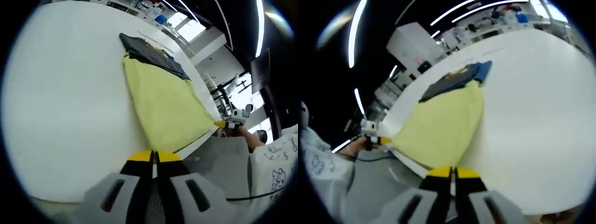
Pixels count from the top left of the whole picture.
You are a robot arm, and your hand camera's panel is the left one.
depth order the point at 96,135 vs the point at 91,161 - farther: the point at 96,135
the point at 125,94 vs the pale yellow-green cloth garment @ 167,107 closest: the point at 125,94
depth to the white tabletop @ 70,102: 0.103 m
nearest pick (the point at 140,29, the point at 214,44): the point at 140,29
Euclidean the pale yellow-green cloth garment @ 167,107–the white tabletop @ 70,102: 0.203 m
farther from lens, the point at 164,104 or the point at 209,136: the point at 209,136
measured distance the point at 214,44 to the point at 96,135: 4.968 m
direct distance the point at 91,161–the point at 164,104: 0.191 m
